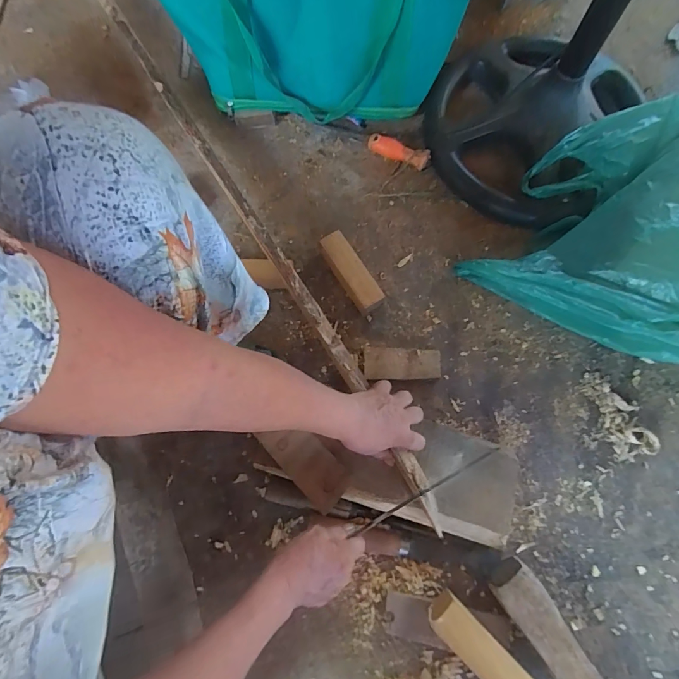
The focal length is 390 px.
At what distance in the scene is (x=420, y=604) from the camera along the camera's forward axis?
514 millimetres

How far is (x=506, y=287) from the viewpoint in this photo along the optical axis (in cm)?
61.3

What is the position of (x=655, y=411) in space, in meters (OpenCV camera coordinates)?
(0.478, 0.109, 0.592)

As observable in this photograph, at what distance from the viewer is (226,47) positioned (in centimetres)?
62.1

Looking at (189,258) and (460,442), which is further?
(460,442)

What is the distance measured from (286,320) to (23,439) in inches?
17.72

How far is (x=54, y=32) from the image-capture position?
0.864 metres

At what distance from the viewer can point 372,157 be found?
0.709 m

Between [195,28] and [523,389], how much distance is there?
0.761 metres

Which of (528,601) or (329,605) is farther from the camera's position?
(329,605)

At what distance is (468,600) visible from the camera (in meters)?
0.520

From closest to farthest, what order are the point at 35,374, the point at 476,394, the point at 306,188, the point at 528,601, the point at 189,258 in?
1. the point at 35,374
2. the point at 189,258
3. the point at 528,601
4. the point at 476,394
5. the point at 306,188

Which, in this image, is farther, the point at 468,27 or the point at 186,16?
the point at 468,27

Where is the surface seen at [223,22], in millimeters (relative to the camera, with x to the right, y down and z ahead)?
(-174, -475, 586)

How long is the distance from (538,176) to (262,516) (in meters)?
0.679

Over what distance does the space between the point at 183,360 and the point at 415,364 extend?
16.25 inches

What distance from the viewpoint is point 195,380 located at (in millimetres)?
243

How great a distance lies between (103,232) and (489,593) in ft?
1.978

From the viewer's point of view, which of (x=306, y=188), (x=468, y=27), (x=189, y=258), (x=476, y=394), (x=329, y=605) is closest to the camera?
(x=189, y=258)

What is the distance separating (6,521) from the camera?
0.559 feet

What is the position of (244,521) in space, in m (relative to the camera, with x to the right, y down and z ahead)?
(-0.133, 0.256, 0.551)

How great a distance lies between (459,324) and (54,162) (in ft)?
1.788

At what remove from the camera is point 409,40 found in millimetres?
647
